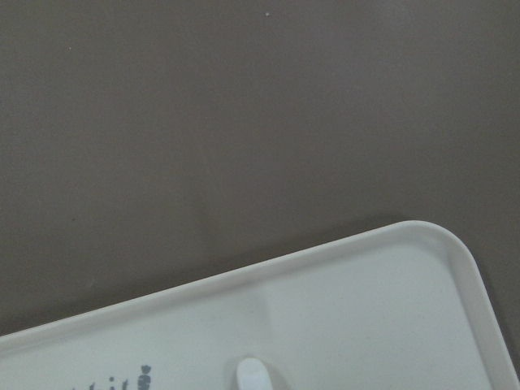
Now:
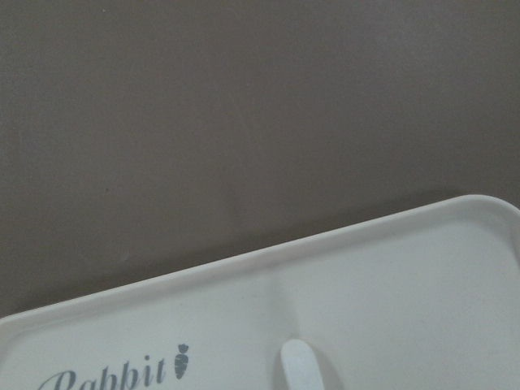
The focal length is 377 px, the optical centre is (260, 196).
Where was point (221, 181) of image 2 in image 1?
[182, 210]
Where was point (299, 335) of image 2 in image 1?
[255, 354]
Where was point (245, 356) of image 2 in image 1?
[205, 375]
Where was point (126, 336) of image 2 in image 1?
[92, 359]
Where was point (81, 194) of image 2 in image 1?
[49, 224]
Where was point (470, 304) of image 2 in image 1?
[411, 320]
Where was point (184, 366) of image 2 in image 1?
[146, 386]
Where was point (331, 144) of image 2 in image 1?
[285, 173]
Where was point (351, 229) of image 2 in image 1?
[301, 254]
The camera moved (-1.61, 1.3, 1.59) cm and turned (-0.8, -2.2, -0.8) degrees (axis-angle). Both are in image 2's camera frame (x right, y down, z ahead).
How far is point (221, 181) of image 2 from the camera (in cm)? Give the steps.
Same point in image 1: (182, 210)
Lens distortion: small
With the camera's turn undone = (182, 210) rotated by (0.8, 2.2, 0.8) degrees = (197, 204)
Shift in x = 197 - 221 = -24 px
Pixels from centre = 197 - 260 = -63 px
Depth = (focal length * move right - pixels from centre * move ahead) / shift = (377 * (-1.61) - (-63) * 1.59) / (-24) = (-606.97 - (-100.17)) / (-24) = -506.8 / (-24) = 21.1 cm
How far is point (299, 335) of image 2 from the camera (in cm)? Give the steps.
Same point in image 1: (255, 354)
Lens distortion: small
With the camera's turn undone = (255, 354) rotated by (0.8, 2.2, 0.8) degrees = (267, 348)
Shift in x = 267 - 299 = -32 px
Pixels from centre = 267 - 260 = 7 px
Depth = (focal length * move right - pixels from centre * move ahead) / shift = (377 * (-1.61) - 7 * 1.59) / (-32) = (-606.97 - 11.13) / (-32) = -618.1 / (-32) = 19.3 cm
